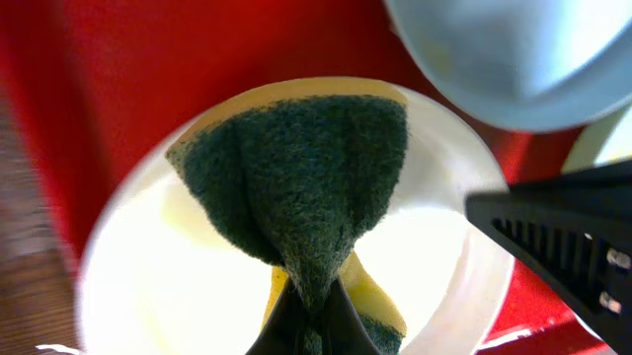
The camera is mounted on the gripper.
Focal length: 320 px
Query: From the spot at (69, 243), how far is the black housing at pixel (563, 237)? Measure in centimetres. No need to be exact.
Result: It's about 19cm.
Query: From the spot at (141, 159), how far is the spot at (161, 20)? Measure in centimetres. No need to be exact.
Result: It's about 5cm.
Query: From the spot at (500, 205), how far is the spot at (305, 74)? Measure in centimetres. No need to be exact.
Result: It's about 10cm.
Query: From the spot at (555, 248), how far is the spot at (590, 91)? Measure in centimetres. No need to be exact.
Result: It's about 10cm.
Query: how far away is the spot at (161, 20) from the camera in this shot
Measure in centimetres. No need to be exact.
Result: Estimated at 12cm.
